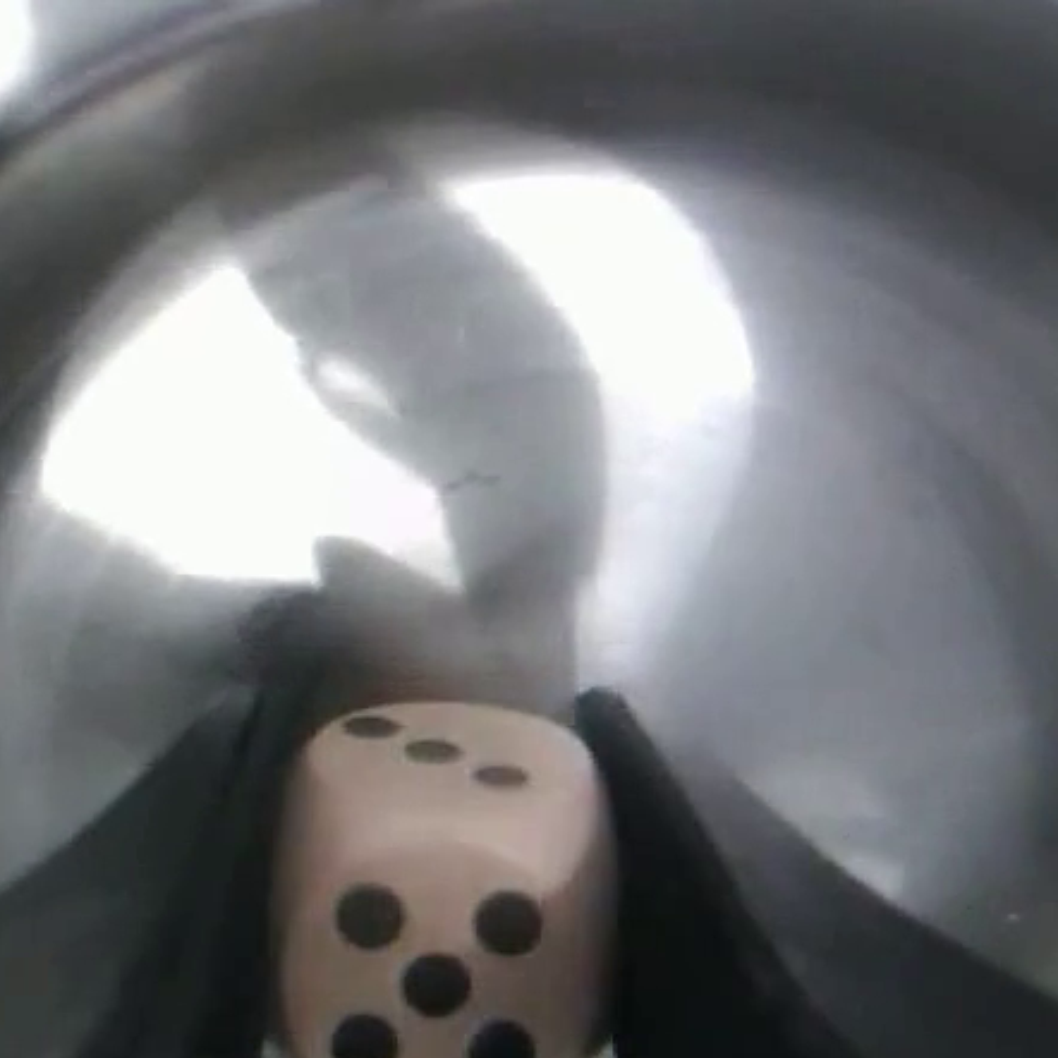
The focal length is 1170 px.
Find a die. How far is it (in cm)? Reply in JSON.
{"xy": [446, 872], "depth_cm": 8.4}
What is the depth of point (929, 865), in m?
0.13
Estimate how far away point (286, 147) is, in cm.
10.3
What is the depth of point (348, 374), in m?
0.12
